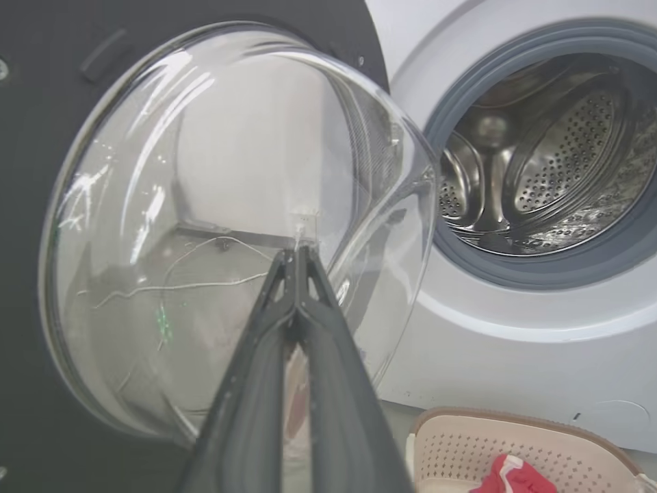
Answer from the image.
depth at the spot at pixel 486,359:
56.6 cm.
nearer of the spot at pixel 508,406 and the spot at pixel 573,468:
The spot at pixel 573,468.
the spot at pixel 449,309 distance from viewpoint:
55.2 cm.
